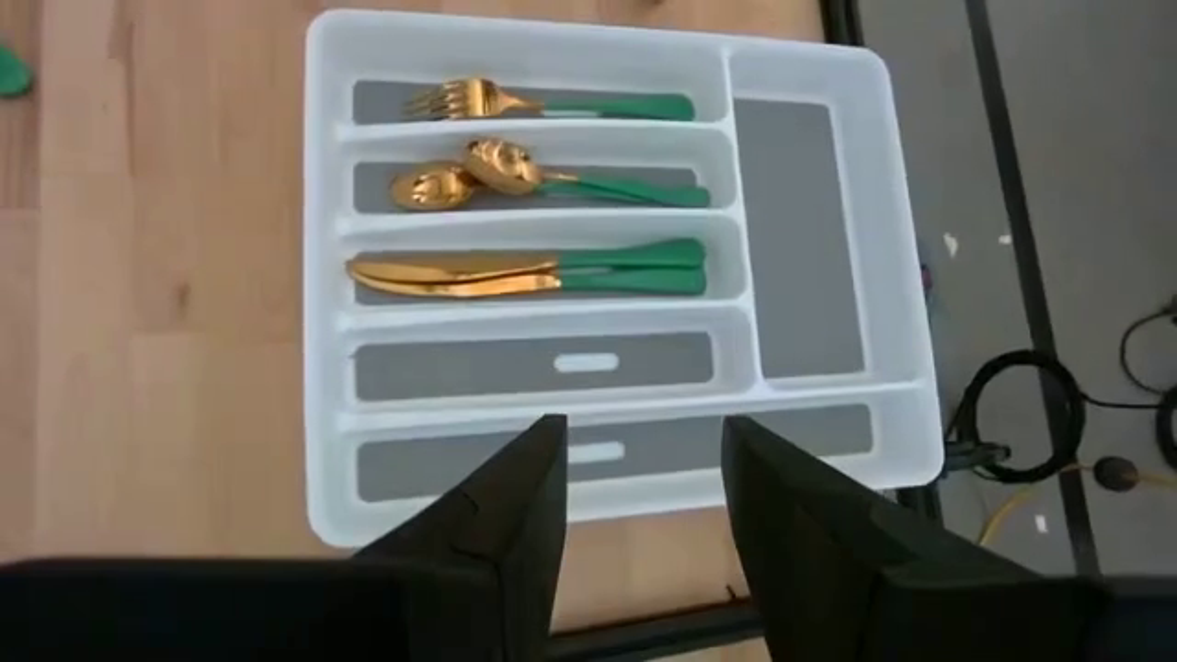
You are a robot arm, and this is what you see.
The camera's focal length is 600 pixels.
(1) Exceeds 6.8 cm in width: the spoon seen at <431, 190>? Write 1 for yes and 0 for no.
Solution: 0
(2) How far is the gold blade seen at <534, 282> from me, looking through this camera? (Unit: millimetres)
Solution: 385 mm
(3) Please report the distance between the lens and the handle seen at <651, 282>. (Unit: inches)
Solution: 15.7 in
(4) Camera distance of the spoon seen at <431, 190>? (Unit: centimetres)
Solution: 37.9 cm
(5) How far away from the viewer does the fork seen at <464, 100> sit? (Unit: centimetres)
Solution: 37.7 cm
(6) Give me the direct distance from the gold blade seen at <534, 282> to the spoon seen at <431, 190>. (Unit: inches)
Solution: 3.4 in
